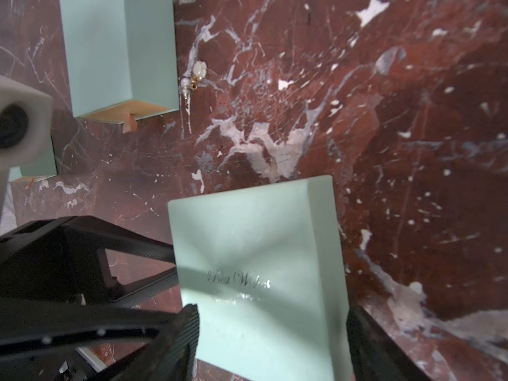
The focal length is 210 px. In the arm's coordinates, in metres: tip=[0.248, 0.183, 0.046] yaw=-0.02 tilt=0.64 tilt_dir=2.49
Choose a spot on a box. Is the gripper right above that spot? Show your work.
Box: at (119, 37)
Going straight down, the gripper lands at: (274, 311)
Gap right in the image ≈ -0.110 m
Gap up in the image ≈ 0.136 m
Image right, in the arm's axes = (cos(yaw), sin(yaw)) = (cos(-0.02), sin(-0.02)) = (1.000, -0.020)
Image up, in the arm's axes = (-sin(yaw), cos(yaw)) = (0.020, 1.000)
Move = gap right × image right + gap up × image up = -0.110 × (1.000, -0.020) + 0.136 × (0.020, 1.000) = (-0.107, 0.138) m
New position = tip + move = (0.248, 0.183) + (-0.107, 0.138) = (0.141, 0.321) m
Distance to move = √((-0.107)² + 0.138²) = 0.175 m
Lined up (within 0.02 m)? 0.175 ≥ 0.02, so no
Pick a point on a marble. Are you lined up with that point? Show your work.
Marble: at (422, 99)
Going straight down, the gripper lands at: (274, 311)
Gap right in the image ≈ 0.052 m
Gap up in the image ≈ 0.088 m
Image right, in the arm's axes = (cos(yaw), sin(yaw)) = (cos(-0.02), sin(-0.02)) = (1.000, -0.020)
Image up, in the arm's axes = (-sin(yaw), cos(yaw)) = (0.020, 1.000)
Move = gap right × image right + gap up × image up = 0.052 × (1.000, -0.020) + 0.088 × (0.020, 1.000) = (0.054, 0.087) m
New position = tip + move = (0.248, 0.183) + (0.054, 0.087) = (0.302, 0.270) m
Distance to move = √(0.054² + 0.087²) = 0.102 m
Lined up (within 0.02 m)? 0.102 ≥ 0.02, so no
